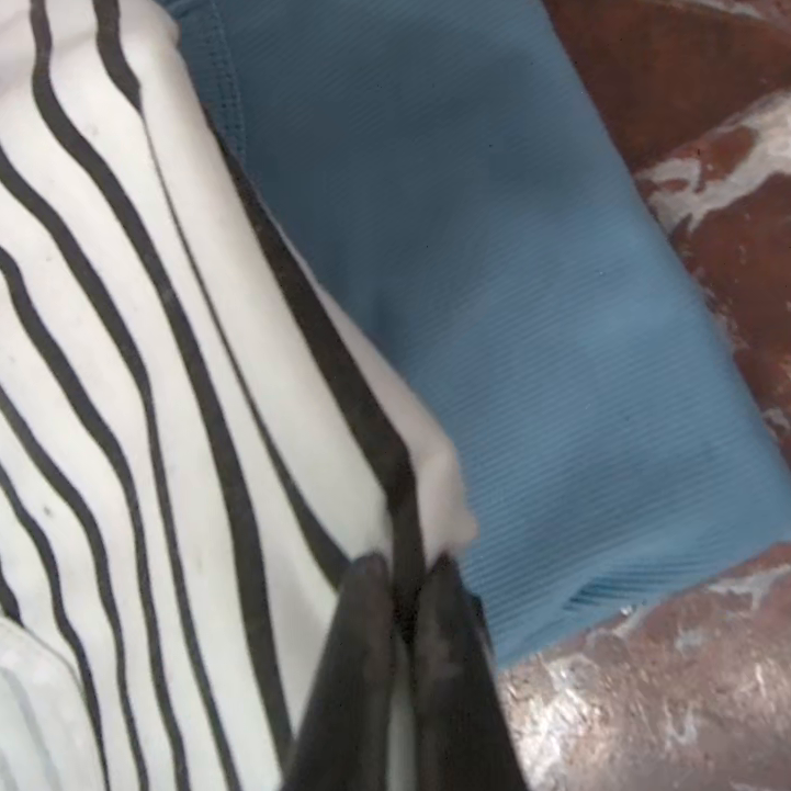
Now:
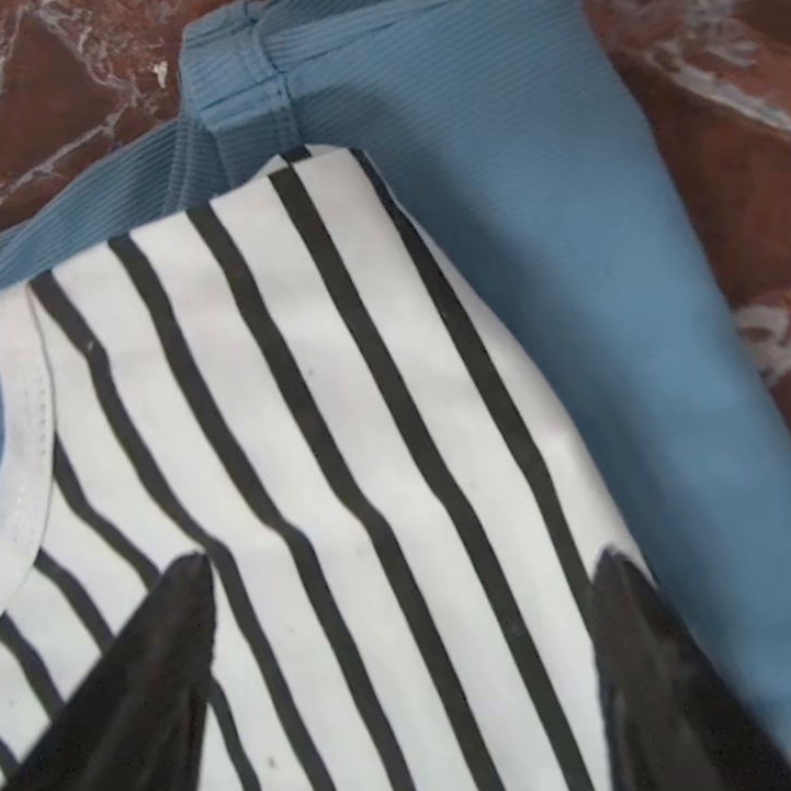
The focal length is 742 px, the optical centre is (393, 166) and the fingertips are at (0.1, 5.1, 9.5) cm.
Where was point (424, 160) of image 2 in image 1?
[343, 55]
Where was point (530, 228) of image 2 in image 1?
[443, 110]
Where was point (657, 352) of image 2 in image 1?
[567, 213]
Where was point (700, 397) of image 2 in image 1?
[608, 250]
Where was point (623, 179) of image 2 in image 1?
[531, 49]
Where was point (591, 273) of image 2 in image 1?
[501, 147]
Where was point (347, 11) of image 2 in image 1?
out of view
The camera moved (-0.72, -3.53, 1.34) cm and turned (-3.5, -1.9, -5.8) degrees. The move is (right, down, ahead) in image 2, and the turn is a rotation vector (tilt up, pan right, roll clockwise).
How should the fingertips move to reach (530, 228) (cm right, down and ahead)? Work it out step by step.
In image 1: (443, 110)
Lens distortion: small
Corrected for the turn = (443, 110) rotated by (3.5, 1.9, 5.8) degrees = (476, 71)
Parallax in y = 71 − 228 = -157 px
Pixels from centre = 71 − 166 = -95 px
Depth = (focal length × move down − pixels from centre × move ahead) ÷ parallax = (742 × (-3.53) − (-95) × 1.34) ÷ (-157) = (-2619.26 − (-127.3)) ÷ (-157) = -2491.96 ÷ (-157) = 15.9 cm
Right of the camera = (x − centre x) × depth ÷ focal length = (530 − 393) × 15.9 ÷ 742 = 2.9 cm
Down from the camera = (y − centre y) × depth ÷ focal length = (228 − 166) × 15.9 ÷ 742 = 1.3 cm
From the fingertips = (right, down, depth) − fingertips = (2.9, 1.3, 15.9) − (0.1, 5.1, 9.5) = (2.8, -3.8, 6.4) cm
Between the fingers? no
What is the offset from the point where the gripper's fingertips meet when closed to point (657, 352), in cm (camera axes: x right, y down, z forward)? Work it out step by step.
In image 1: (567, 213)
Lens distortion: small
Corrected for the turn = (567, 213) rotated by (3.5, 1.9, 5.8) degrees = (589, 187)
Parallax in y = 187 − 352 = -165 px
Pixels from centre = 187 − 166 = 21 px
Depth = (focal length × move down − pixels from centre × move ahead) ÷ parallax = (742 × (-3.53) − 21 × 1.34) ÷ (-165) = (-2619.26 − 28.14) ÷ (-165) = -2647.4 ÷ (-165) = 16.0 cm
Right of the camera ≈ 5.7 cm
Down from the camera ≈ 3.8 cm
From the fingertips = (right, down, depth) − fingertips = (5.7, 3.8, 16.0) − (0.1, 5.1, 9.5) = (5.6, -1.3, 6.5) cm
Between the fingers? no
